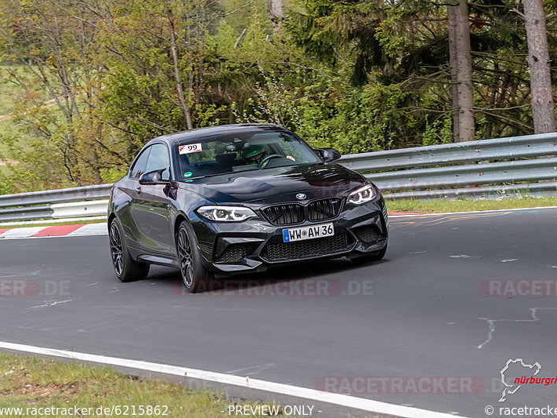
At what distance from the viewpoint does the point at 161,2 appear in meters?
43.7

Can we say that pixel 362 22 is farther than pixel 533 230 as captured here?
Yes

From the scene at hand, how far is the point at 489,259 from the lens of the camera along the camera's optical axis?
52.5ft

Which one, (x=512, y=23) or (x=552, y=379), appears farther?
(x=512, y=23)

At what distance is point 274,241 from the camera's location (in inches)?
591

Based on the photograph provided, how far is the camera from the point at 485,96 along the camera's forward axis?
4352cm

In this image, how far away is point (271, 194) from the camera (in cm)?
1523

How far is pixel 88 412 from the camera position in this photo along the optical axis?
888cm

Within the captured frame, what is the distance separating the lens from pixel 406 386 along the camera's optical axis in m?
8.79

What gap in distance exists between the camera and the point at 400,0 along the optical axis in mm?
34769

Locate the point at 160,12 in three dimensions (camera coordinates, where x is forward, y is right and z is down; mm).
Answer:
(43882, -3197, -5349)

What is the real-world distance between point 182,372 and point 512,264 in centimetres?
566

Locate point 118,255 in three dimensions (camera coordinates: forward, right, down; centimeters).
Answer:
(1989, -197, 57)

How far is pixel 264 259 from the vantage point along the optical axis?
15.1 m

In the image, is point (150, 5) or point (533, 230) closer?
point (533, 230)

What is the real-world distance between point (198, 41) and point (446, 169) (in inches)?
809

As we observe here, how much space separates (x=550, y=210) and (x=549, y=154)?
3.27 m

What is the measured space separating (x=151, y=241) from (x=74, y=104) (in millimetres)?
41412

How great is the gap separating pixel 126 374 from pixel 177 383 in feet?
2.93

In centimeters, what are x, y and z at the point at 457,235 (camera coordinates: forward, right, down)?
(1938, 214, 32)

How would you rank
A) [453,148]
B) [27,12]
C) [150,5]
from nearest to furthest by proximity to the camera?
[453,148] → [150,5] → [27,12]

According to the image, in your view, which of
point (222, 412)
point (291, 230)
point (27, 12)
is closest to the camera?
point (222, 412)

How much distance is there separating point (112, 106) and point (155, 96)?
1.32 m
